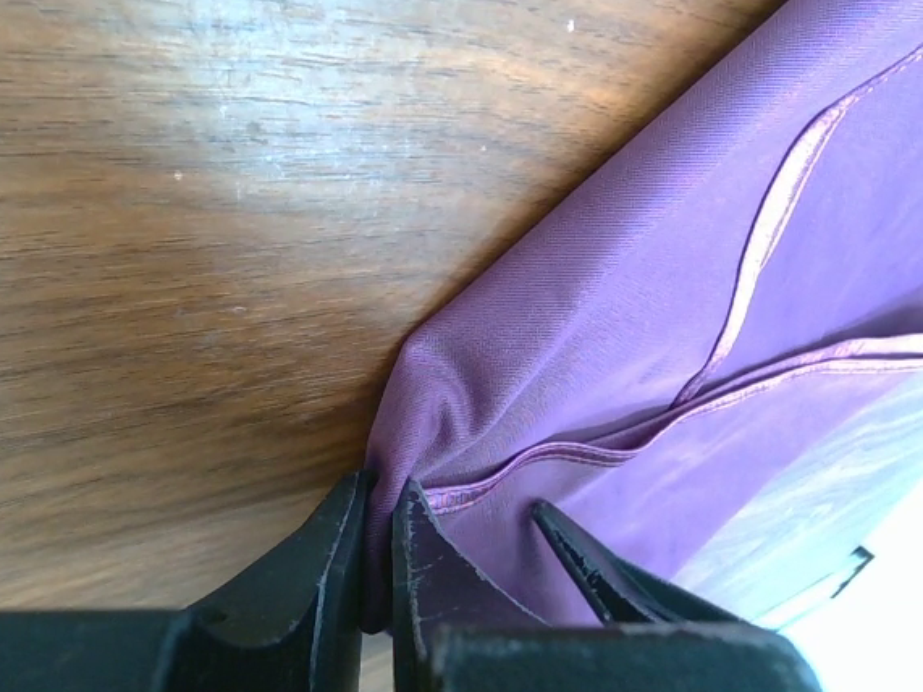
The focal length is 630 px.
(1) How far away from the fingertips is the cloth at pixel (716, 301)?
Solution: 10.8 cm
